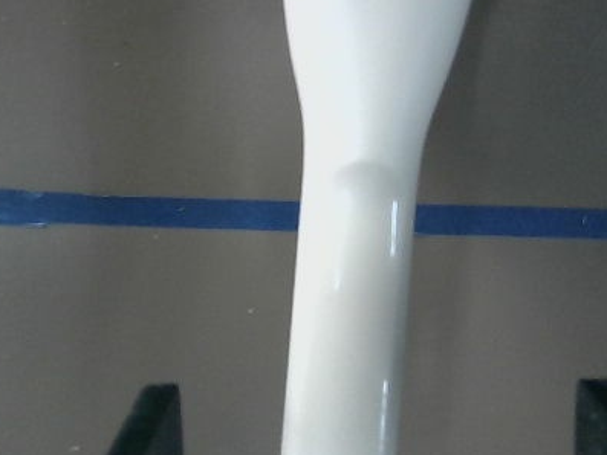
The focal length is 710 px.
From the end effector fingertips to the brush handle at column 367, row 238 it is 0.047 metres.
